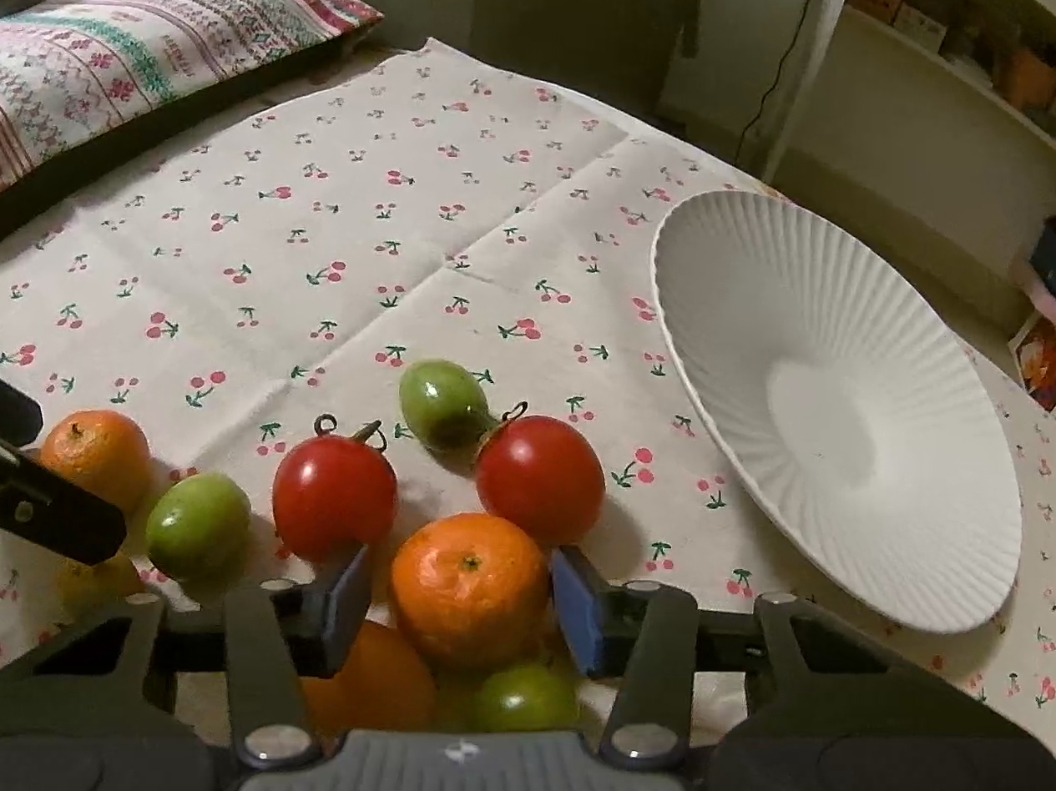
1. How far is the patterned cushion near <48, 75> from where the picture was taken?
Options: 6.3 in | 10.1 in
10.1 in
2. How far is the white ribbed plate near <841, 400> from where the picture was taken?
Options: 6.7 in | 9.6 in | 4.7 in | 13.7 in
9.6 in
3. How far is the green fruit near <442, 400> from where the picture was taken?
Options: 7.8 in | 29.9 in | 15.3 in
7.8 in
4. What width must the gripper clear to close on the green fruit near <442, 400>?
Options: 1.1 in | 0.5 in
1.1 in
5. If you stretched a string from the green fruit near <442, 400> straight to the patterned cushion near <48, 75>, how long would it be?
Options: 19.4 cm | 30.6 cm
30.6 cm
